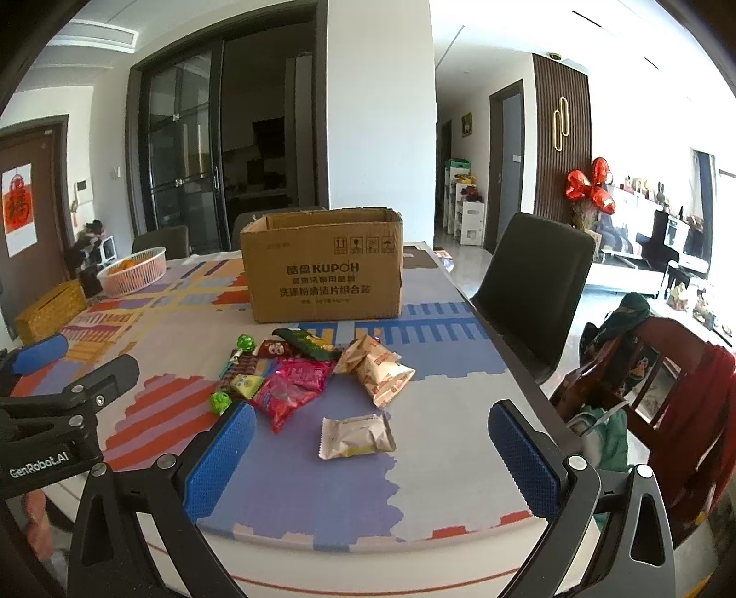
So how far away from us is the spot at (217, 221) in this picture? (Unit: m) Just the number.
1.64

Which has the larger depth value, the spot at (173, 267) or the spot at (262, 85)?
spot at (262, 85)

How far is the spot at (340, 406) from me, looking through this camera? (Unit: m) Just the number.
0.28

From the camera's point of view, how much farther is the spot at (388, 163) than the spot at (278, 549)? (Unit: m) Just the number.
1.25

Please give distance of the spot at (309, 122) from the spot at (262, 85). (Unit: m) Just the number.
0.78

Is the spot at (309, 122) less than 0.7 metres away from where the picture was taken? (Y/N)
N.

